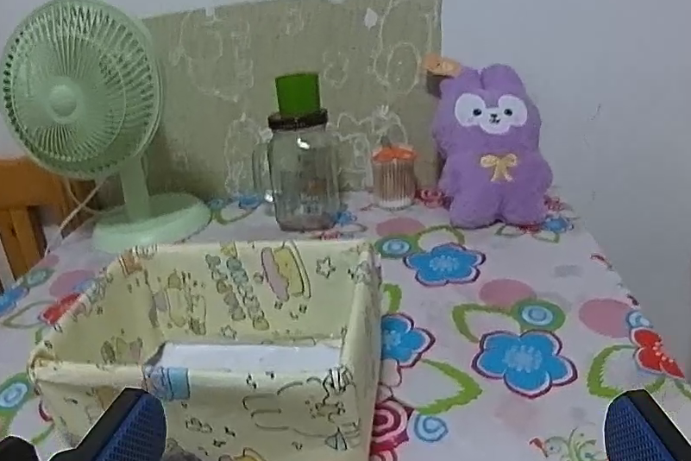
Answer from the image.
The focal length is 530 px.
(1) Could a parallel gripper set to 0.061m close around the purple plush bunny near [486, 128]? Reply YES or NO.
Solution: NO
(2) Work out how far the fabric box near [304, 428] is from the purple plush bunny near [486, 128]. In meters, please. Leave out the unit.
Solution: 0.464
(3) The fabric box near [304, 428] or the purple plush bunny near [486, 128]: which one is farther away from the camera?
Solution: purple plush bunny
